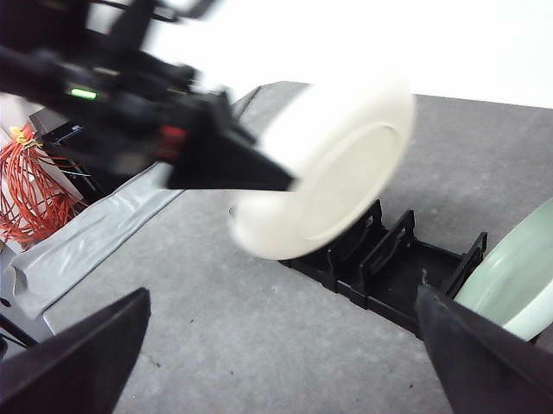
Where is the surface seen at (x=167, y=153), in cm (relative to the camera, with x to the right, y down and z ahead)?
(-7.0, -3.1, 23.3)

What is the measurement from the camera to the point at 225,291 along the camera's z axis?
0.57 metres

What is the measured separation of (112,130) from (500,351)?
0.21 meters

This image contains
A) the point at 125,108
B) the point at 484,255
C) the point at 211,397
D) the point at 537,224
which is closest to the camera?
the point at 125,108

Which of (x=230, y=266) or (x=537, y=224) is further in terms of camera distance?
(x=230, y=266)

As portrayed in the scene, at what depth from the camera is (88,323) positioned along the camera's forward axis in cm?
9.7

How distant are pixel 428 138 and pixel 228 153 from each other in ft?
1.79

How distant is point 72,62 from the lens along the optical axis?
0.21 meters

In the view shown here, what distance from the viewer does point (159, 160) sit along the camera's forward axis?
23.7cm

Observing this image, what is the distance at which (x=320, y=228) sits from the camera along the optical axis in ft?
1.15

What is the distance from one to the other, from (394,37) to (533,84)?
27.1 cm

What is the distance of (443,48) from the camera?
2.393 ft

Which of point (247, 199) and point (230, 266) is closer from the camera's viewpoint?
point (247, 199)

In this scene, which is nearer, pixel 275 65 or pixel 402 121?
pixel 402 121

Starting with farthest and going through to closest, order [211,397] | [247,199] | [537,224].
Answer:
[211,397] → [537,224] → [247,199]

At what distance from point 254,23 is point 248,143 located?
89.6cm

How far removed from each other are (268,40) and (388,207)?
2.146ft

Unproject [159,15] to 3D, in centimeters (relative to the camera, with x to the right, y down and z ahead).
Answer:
(-7.3, -11.1, 22.9)

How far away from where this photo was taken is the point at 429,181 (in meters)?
0.62

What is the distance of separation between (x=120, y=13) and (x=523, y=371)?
0.24m

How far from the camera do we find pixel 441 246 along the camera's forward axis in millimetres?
516

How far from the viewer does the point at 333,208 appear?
34.3 cm

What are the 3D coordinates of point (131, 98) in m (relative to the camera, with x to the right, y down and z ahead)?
(-0.084, -0.059, 0.216)
